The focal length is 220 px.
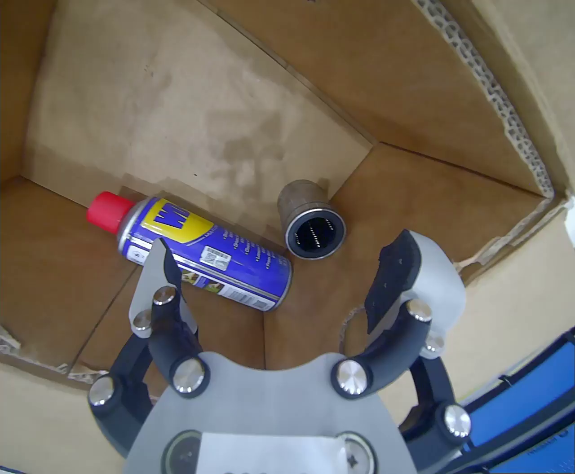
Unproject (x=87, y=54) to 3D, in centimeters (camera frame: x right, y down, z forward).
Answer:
(-15.4, -14.3, 15.9)

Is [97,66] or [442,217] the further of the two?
[97,66]

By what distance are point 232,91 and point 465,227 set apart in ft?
0.649

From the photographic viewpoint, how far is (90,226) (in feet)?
0.693

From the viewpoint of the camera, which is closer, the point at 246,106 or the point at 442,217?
the point at 442,217

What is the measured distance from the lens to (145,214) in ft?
0.607

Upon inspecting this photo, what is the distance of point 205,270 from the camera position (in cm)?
19.9

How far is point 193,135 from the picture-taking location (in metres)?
0.198

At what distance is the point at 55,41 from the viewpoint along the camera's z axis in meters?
0.152

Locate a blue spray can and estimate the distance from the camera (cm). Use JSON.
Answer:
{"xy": [201, 257], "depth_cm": 19.6}

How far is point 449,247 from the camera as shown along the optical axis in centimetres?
11.4

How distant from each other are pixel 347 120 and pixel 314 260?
5.44 inches

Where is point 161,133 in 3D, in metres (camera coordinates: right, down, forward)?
(-0.107, -0.087, 0.195)

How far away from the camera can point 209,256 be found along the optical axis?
7.81 inches

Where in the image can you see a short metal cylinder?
(310, 220)

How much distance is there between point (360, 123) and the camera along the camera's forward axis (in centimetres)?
19.4

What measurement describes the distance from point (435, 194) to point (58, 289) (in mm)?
279

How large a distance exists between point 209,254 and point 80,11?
220mm
